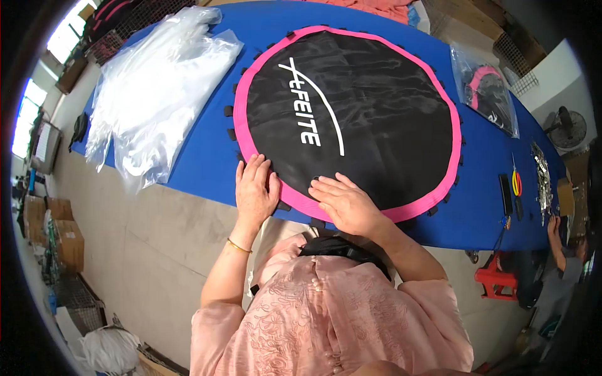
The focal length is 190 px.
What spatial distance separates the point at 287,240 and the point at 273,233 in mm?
47

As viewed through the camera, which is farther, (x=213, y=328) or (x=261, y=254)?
(x=261, y=254)

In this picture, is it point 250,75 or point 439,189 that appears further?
point 250,75

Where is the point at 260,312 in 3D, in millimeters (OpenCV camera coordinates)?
(-64, 169, 213)

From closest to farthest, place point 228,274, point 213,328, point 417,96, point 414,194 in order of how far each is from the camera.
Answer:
point 213,328, point 228,274, point 414,194, point 417,96

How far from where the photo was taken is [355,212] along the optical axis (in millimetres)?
364

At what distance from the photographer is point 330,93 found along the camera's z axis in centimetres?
50.0

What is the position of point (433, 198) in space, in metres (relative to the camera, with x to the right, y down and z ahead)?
(0.336, 0.033, 0.441)

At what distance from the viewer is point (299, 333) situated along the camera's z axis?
0.614ft

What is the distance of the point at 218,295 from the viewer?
0.335 metres

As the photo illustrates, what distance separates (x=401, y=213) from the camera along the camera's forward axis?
0.428m

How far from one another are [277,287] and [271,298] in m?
0.022

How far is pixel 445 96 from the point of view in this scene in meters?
0.508

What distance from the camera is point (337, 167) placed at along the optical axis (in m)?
0.460

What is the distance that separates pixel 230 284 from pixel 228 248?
0.080 m

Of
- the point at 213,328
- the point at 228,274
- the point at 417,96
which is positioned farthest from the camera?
the point at 417,96

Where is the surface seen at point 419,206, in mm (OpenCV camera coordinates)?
(282, 51, 433)

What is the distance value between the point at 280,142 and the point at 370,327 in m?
0.433

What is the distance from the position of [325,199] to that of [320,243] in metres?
0.141

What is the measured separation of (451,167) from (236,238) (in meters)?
0.625

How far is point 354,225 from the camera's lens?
14.36 inches

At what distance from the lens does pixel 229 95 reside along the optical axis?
1.586 feet

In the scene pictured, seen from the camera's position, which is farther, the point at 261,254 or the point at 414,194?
the point at 261,254
